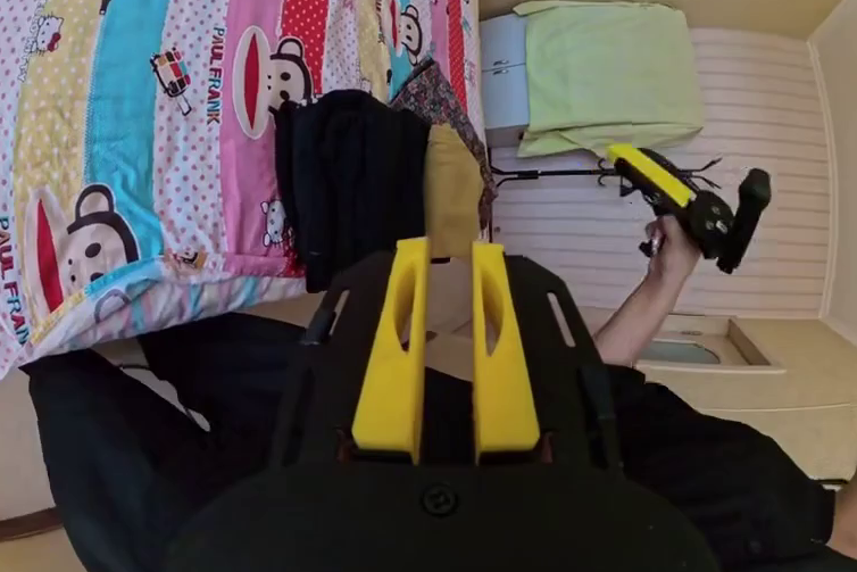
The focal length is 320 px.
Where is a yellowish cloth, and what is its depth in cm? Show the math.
Location: (451, 176)
Edges: (453, 129), (453, 256)
Size in the image = 256 - 129 = 127 px
Actual size: about 29.5 cm
Distance from the camera = focal length * actual size / size in the image = 320 * 29.5 / 127 = 74.3 cm
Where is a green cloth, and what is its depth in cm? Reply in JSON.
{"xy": [599, 77], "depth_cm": 160.4}
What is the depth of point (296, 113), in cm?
46.8
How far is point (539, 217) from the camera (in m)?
2.193
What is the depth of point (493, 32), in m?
1.750
